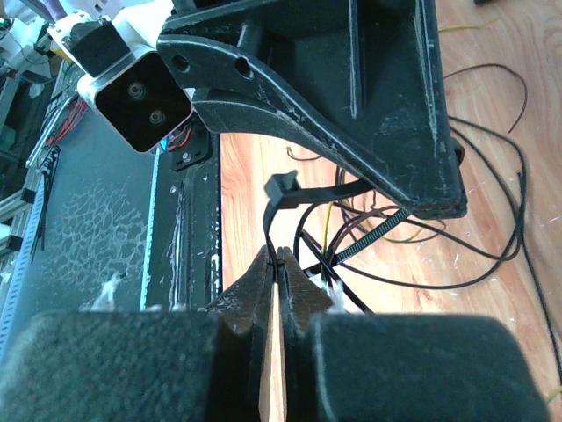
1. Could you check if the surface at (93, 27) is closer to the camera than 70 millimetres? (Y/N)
N.
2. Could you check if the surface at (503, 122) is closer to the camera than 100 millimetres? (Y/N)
N.
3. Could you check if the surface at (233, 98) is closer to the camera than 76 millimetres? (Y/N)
N.
